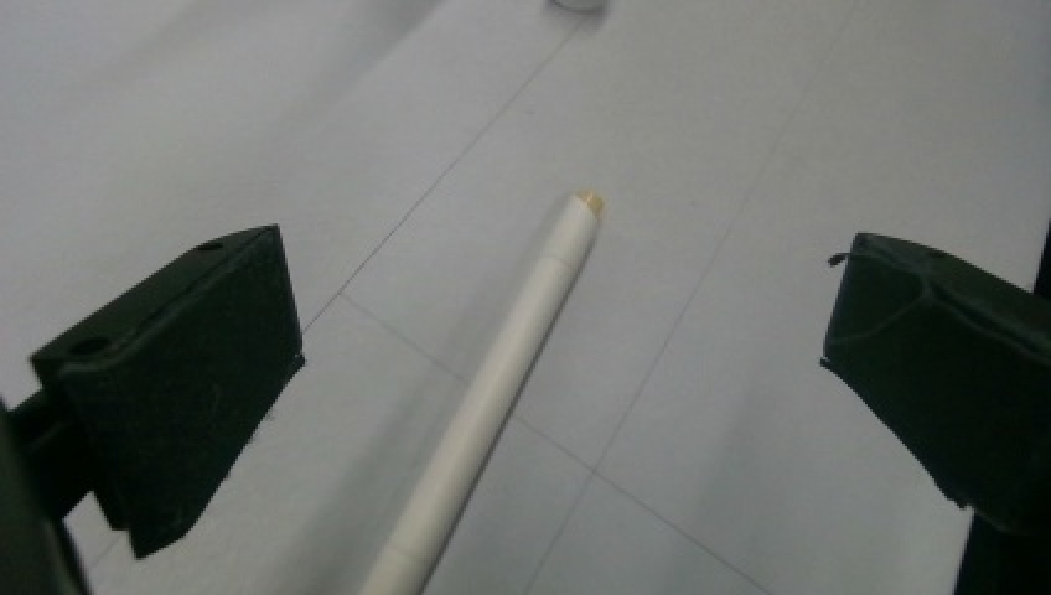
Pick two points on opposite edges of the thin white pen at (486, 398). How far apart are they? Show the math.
True size ~ 1.3 cm
Opposite edges: (467, 389), (509, 410)
Size in the image = sqrt((509 - 467)**2 + (410 - 389)**2) = 47 px
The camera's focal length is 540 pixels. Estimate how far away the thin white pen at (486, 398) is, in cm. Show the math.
Distance = focal length * true size / size in the image = 540 * 1.3 / 47 = 14.9 cm
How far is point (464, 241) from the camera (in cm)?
17.3
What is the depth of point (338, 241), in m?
0.167
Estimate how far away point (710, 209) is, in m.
0.190
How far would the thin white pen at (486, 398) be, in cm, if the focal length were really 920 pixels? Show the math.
Distance = focal length * true size / size in the image = 920 * 1.3 / 47 = 25.4 cm
